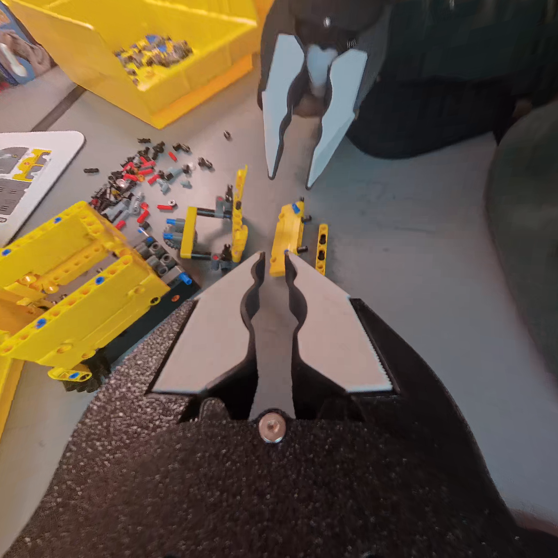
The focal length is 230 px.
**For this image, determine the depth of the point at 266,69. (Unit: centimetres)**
Depth: 18.7 cm.

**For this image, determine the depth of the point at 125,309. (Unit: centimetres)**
Depth: 14.5 cm.

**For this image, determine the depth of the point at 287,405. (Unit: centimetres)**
Depth: 15.4 cm.

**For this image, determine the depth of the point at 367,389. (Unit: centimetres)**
Depth: 6.4 cm.

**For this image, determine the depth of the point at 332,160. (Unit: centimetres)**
Depth: 26.1 cm.

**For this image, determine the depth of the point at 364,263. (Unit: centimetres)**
Depth: 19.9 cm.

